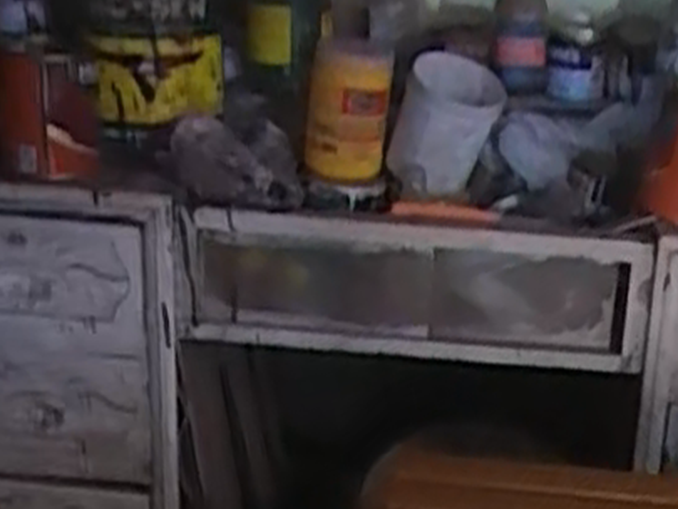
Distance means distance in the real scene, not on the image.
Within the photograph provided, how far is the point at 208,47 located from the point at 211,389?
0.393 meters

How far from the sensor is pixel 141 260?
4.118ft

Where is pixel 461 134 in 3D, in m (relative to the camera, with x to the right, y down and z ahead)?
(0.132, -0.130, 1.247)

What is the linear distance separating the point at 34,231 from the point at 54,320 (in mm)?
110

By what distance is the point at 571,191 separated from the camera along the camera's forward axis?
1335 millimetres

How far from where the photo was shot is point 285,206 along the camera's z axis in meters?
1.258

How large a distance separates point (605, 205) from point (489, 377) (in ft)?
0.820

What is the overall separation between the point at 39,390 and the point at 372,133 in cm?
46.3

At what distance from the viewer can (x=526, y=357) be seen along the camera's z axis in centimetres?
123.5

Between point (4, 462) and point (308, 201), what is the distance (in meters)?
0.464

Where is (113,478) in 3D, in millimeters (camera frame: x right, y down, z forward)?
(-256, 254, 1330)

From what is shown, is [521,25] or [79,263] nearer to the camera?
[79,263]

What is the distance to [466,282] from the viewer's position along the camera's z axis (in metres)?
1.206

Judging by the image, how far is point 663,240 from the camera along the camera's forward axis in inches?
44.77

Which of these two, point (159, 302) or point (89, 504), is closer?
point (159, 302)

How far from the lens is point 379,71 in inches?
46.62

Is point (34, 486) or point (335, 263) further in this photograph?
point (34, 486)

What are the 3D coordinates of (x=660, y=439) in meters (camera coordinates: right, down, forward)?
(0.353, 0.204, 1.248)

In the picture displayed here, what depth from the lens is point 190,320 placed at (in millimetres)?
1246

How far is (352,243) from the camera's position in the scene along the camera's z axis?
1163mm

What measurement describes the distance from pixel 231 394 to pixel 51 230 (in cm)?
30.9
